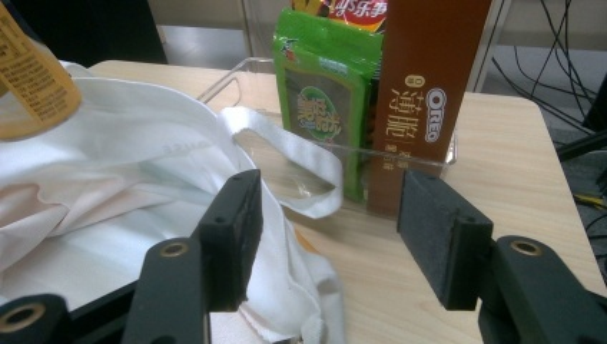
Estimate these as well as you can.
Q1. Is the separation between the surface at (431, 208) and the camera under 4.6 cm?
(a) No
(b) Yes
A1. a

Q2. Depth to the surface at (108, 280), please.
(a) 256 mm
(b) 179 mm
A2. a

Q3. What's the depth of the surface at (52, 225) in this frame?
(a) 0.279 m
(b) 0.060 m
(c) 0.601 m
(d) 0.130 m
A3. a

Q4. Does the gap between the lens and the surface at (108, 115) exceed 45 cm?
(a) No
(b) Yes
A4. a

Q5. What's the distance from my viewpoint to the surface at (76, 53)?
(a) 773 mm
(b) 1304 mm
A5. b

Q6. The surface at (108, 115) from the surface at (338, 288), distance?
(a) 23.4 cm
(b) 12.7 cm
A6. a

